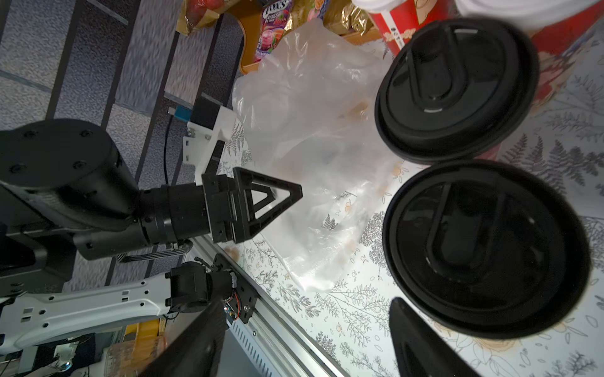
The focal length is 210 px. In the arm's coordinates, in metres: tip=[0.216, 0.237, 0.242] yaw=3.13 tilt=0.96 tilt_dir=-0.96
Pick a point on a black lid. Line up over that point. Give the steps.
Black lid: at (483, 248)
Where the gripper would land: (425, 272)
Error right in the picture ≈ 0.065 m
Error up in the picture ≈ 0.026 m
Picture right, in the arm's axes = (cos(yaw), sin(yaw)) = (cos(3.13), sin(3.13)) = (-1.000, 0.012)
Picture up, in the arm's axes = (-sin(yaw), cos(yaw)) = (-0.012, -1.000)
Move = error right * picture right + error up * picture up = 0.065 * (-1.000, 0.012) + 0.026 * (-0.012, -1.000) = (-0.065, -0.025) m
Target = tip + move = (0.216, 0.237) + (-0.065, -0.025) = (0.151, 0.212) m
Distance to move = sqrt((-0.065)^2 + (-0.025)^2) = 0.070 m
Lined up already (within 0.02 m)? 0.070 >= 0.02, so no
